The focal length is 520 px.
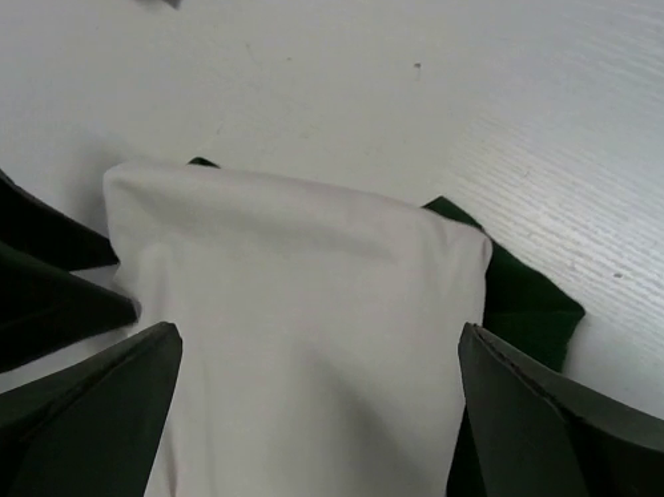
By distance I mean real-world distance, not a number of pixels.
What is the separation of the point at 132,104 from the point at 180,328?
19.8 centimetres

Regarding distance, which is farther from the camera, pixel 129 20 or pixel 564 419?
pixel 129 20

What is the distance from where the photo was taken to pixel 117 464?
0.350ft

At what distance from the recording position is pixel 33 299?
0.268 meters

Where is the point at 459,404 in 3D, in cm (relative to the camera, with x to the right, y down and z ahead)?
(5.2, 6.4, 20.7)

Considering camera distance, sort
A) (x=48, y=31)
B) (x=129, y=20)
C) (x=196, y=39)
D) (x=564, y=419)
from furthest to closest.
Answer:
1. (x=48, y=31)
2. (x=129, y=20)
3. (x=196, y=39)
4. (x=564, y=419)

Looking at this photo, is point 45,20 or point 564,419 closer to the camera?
point 564,419

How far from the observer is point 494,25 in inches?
10.83

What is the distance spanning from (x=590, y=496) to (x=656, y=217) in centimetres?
19.5

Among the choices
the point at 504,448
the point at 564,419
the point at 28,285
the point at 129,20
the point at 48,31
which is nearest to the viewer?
the point at 564,419

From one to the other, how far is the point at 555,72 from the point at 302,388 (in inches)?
7.81

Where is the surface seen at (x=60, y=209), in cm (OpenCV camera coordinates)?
(-22.1, -3.2, 42.9)

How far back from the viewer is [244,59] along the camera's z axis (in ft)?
1.166

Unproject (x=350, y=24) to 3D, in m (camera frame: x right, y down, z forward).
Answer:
(0.011, -0.134, 0.318)

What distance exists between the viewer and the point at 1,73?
49.9 centimetres

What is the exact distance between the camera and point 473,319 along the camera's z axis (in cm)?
21.3

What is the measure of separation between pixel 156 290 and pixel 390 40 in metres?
0.200

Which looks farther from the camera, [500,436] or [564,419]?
[500,436]

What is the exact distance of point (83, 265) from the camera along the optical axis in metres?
0.362

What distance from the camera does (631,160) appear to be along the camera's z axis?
9.25 inches

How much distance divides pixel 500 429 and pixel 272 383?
0.169m

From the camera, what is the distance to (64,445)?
87mm

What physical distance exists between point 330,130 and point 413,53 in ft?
0.207
